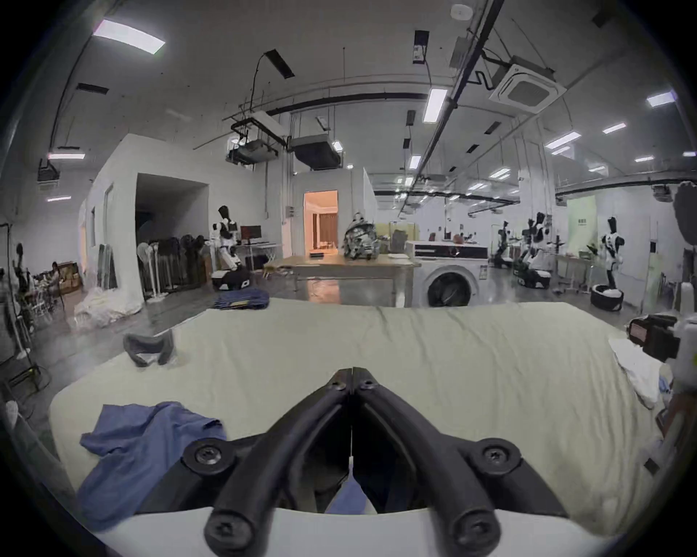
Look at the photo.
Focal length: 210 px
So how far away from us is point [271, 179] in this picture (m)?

5.66 m

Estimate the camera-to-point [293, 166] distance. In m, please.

6.17 m

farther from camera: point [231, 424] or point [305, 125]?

point [305, 125]

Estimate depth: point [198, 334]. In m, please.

0.59 m

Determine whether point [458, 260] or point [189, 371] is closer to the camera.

point [189, 371]

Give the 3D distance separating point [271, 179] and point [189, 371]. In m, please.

6.54 m

